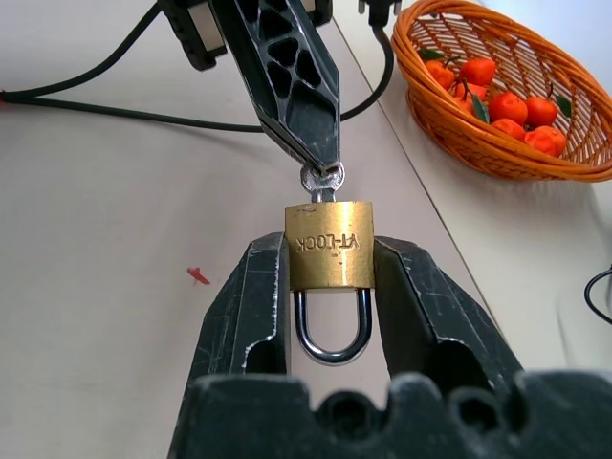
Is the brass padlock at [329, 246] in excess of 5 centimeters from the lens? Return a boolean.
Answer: true
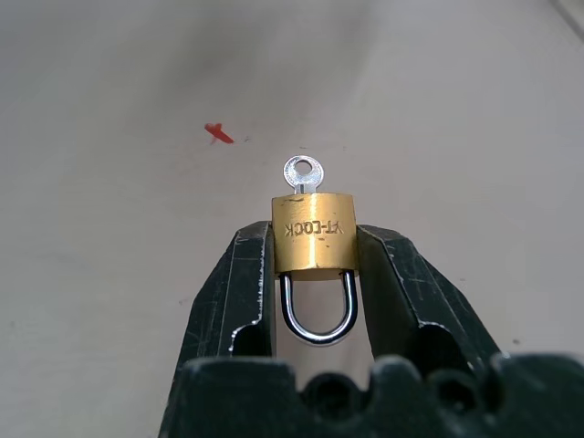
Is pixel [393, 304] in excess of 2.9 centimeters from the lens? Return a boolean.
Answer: true
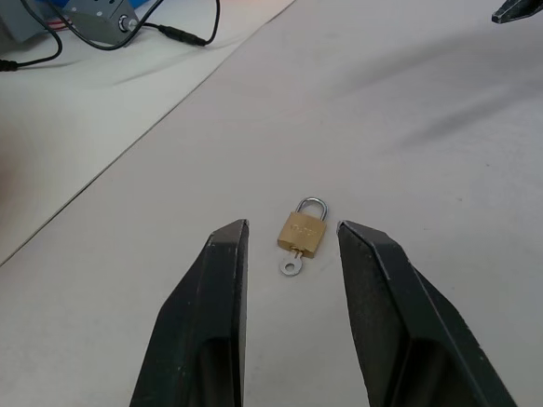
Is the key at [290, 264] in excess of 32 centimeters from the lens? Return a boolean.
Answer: false
